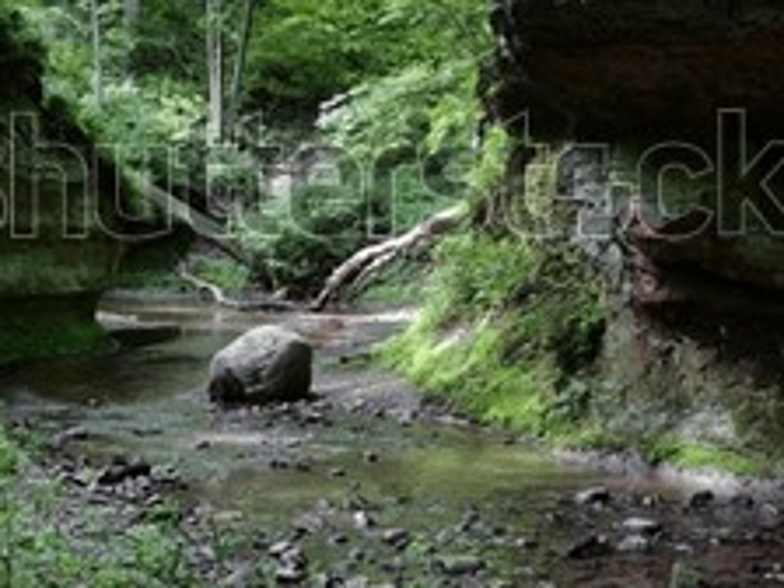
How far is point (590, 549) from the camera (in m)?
6.91
